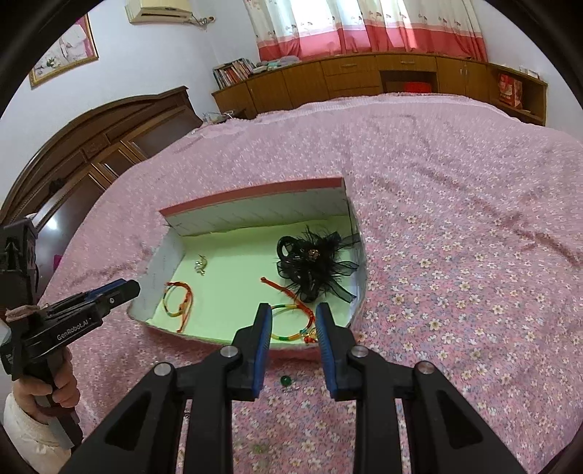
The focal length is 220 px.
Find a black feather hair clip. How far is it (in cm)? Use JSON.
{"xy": [308, 262], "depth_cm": 20.9}
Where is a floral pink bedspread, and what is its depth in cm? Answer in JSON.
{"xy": [466, 198], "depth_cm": 23.5}
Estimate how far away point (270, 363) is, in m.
0.19
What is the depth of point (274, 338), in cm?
20.7
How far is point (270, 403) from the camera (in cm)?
16.2
